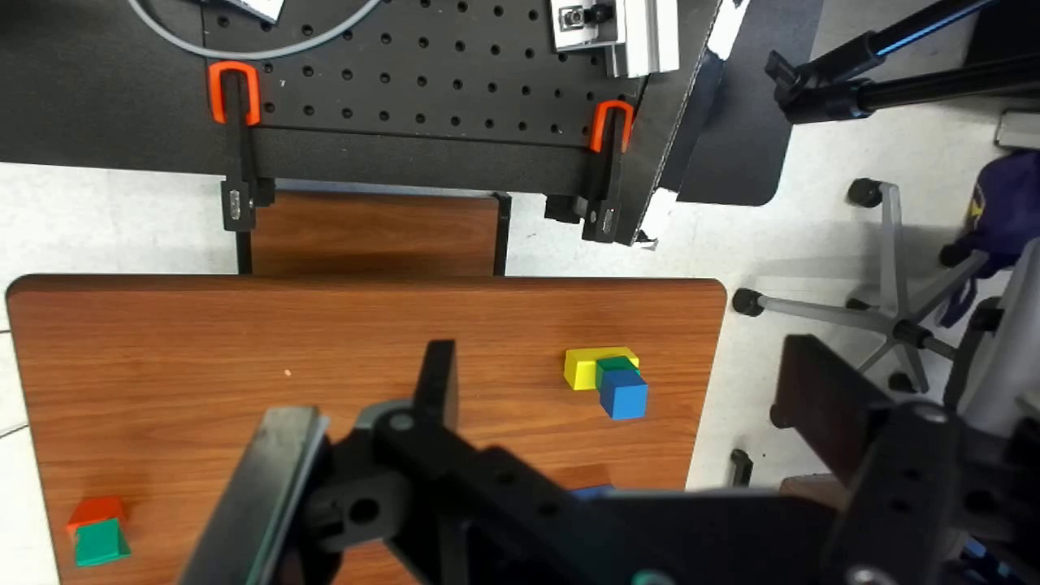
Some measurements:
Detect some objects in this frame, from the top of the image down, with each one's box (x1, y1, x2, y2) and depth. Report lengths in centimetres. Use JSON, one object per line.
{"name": "black perforated metal board", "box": [203, 0, 642, 146], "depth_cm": 44.1}
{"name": "silver metal bracket", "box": [549, 0, 679, 78], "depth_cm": 43.1}
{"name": "black perforated metal board", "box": [0, 0, 819, 238], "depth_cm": 39.0}
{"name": "black and orange clamp", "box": [208, 61, 275, 232], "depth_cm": 39.7}
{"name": "black and orange clamp", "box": [582, 100, 635, 243], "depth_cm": 46.9}
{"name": "dark blue bag", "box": [939, 151, 1040, 327], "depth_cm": 152.4}
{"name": "office chair", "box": [732, 178, 988, 393], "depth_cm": 145.8}
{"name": "yellow block", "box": [564, 346, 639, 391], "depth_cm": 53.3}
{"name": "blue cube", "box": [598, 370, 648, 420], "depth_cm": 47.9}
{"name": "red block", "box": [67, 496, 126, 537], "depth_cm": 48.1}
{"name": "green block", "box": [75, 518, 131, 566], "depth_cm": 46.1}

